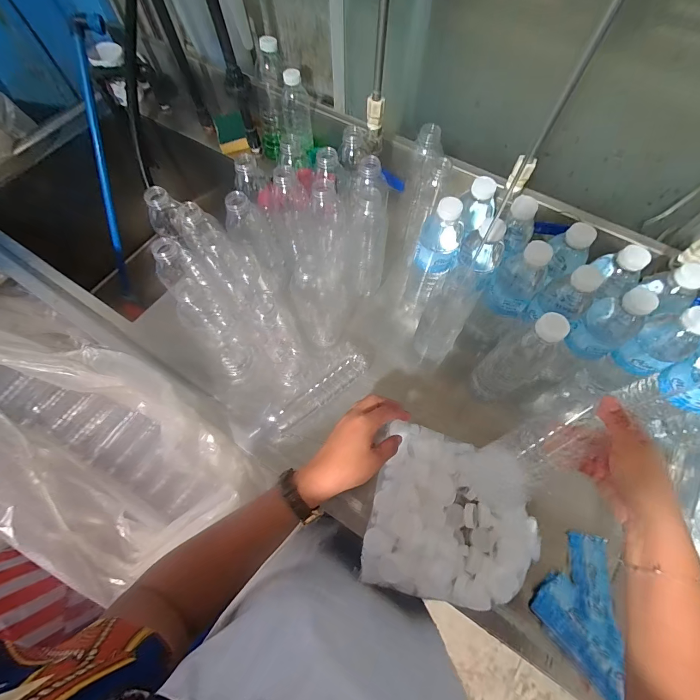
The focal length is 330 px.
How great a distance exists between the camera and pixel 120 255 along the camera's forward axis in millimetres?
1008

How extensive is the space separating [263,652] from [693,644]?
0.33 meters

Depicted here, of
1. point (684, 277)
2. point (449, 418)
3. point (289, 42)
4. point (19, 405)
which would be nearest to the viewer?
point (684, 277)

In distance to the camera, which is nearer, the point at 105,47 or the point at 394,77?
the point at 394,77

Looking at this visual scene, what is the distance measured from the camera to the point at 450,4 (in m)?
0.57

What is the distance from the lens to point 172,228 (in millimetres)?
506

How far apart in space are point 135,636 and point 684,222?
871 millimetres

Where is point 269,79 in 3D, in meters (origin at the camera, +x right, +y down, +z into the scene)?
(-0.163, -0.551, 0.681)

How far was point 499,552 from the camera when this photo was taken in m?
0.43

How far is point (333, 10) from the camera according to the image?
2.003 feet

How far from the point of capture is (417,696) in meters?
0.24

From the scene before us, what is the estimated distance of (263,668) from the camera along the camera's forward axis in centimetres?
20.7

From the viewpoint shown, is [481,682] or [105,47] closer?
[105,47]

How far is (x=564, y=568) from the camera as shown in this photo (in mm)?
453

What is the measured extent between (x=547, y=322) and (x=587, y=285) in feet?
0.28

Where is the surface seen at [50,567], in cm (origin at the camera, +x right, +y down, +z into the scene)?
(-52.8, 38.3, 59.0)

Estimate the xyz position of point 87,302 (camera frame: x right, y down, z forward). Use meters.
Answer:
(-0.477, -0.087, 0.607)

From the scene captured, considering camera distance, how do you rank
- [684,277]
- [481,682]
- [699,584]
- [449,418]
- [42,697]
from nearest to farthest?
1. [42,697]
2. [699,584]
3. [684,277]
4. [449,418]
5. [481,682]

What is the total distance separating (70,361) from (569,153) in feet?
3.11

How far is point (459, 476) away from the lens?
1.520 feet

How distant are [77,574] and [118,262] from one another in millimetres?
836

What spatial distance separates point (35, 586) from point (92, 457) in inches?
11.84

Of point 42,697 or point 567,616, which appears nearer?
point 42,697
